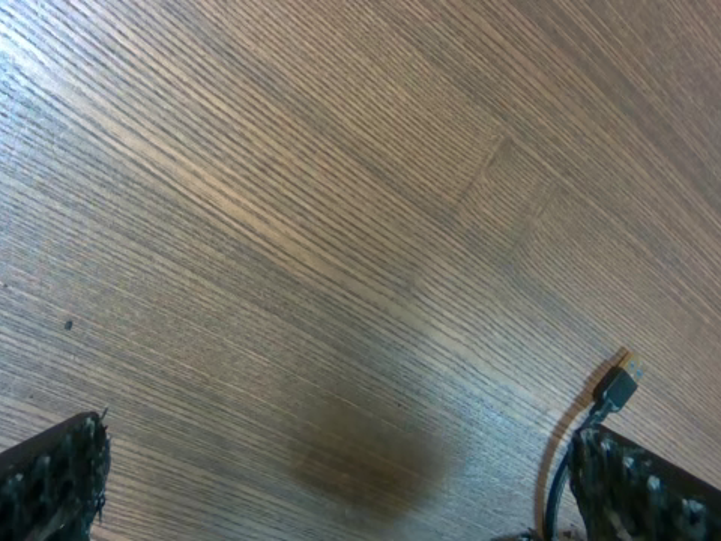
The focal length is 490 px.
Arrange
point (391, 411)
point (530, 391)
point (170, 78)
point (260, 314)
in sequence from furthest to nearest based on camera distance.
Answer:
point (530, 391) → point (391, 411) → point (260, 314) → point (170, 78)

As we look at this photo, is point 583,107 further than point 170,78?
Yes

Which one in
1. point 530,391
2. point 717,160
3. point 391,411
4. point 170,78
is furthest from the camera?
point 717,160

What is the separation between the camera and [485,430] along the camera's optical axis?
232 mm

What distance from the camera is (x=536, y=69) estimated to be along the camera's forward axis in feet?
0.708

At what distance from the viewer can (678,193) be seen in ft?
0.840

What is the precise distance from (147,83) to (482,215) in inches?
5.59

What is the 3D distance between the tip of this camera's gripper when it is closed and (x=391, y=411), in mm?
122

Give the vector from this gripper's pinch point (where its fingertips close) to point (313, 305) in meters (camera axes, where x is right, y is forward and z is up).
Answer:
(-0.015, 0.098, 0.020)

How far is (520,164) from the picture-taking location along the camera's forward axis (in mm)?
219

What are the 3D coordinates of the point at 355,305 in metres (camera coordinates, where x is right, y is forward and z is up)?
(-0.002, 0.200, -0.014)

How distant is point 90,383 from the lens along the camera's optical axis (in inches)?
6.61

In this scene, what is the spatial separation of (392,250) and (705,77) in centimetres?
19.3

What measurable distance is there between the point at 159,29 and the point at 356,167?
0.083 metres

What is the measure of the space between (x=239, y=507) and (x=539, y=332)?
15.6cm

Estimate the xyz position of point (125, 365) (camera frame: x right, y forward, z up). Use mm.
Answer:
(-84, 171, -34)

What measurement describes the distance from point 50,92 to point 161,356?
0.313ft

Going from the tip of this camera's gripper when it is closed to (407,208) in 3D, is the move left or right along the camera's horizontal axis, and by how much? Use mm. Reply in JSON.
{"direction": "right", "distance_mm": 23}

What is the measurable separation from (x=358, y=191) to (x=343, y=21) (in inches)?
2.50

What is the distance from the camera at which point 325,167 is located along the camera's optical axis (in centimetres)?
18.8

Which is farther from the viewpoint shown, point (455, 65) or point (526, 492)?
point (526, 492)

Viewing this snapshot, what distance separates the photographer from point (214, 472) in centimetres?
18.8

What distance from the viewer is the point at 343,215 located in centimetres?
19.3

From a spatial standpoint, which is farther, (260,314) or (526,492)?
(526,492)

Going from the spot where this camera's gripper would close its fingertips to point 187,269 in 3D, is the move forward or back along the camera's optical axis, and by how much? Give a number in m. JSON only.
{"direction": "forward", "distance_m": 0.079}

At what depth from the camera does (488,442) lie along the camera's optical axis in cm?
23.4

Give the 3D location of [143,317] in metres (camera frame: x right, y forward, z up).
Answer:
(-0.077, 0.171, -0.017)
